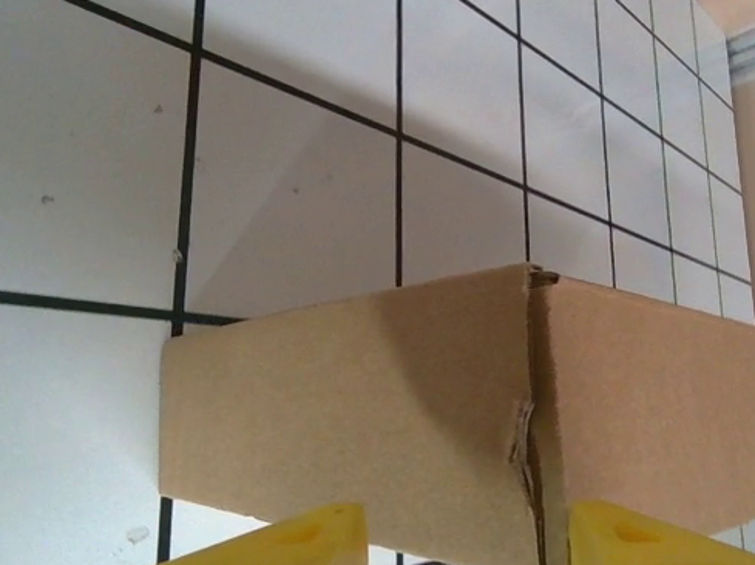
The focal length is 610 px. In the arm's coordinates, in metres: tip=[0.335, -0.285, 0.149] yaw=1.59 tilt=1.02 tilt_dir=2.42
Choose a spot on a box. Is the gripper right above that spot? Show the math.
Box: pixel (463, 406)
Spot straight below the gripper: (119, 488)
Gap right in the image ≈ 0.008 m
Gap up in the image ≈ 0.020 m
Image right, in the arm's axes = (cos(yaw), sin(yaw)) = (cos(1.59), sin(1.59)) = (-0.019, 1.000)
Image up, in the arm's axes = (-sin(yaw), cos(yaw)) = (-1.000, -0.019)
Move = gap right · image right + gap up · image up = 0.008 · (-0.019, 1.000) + 0.020 · (-1.000, -0.019) = (-0.020, 0.008) m
Goal = tip + move = (0.335, -0.285) + (-0.020, 0.008) = (0.315, -0.277) m
Length of the move = √((-0.020)² + 0.008²) = 0.022 m
Lined up (within 0.02 m)? 0.022 ≥ 0.02, so no
